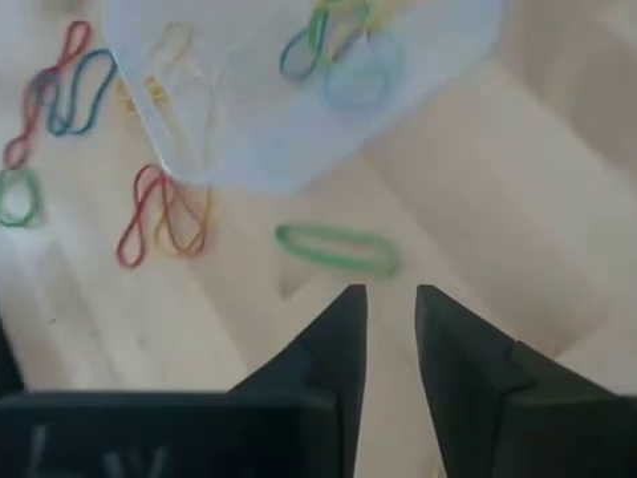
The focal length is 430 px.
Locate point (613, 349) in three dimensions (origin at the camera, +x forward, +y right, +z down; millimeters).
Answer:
(194, 140, 53)

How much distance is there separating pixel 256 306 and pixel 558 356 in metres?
0.175

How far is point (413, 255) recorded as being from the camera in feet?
0.791

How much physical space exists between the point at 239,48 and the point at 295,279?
0.171 metres

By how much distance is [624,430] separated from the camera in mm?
36

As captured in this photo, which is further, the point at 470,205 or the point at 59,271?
the point at 59,271

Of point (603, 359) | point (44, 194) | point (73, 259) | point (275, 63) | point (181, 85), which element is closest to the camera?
point (603, 359)

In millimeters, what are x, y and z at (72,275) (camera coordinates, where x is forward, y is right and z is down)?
(356, -194, 29)

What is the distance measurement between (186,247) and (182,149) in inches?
2.87

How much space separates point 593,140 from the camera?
20.8cm

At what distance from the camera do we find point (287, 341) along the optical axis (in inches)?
10.57

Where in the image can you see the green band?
[336, 246]

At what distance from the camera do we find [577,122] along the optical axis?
0.695 feet

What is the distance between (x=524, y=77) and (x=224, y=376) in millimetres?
253

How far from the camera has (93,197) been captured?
1.169 ft

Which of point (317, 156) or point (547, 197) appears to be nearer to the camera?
point (547, 197)

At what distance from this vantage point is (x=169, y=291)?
31.2 cm

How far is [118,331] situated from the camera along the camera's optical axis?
12.88 inches
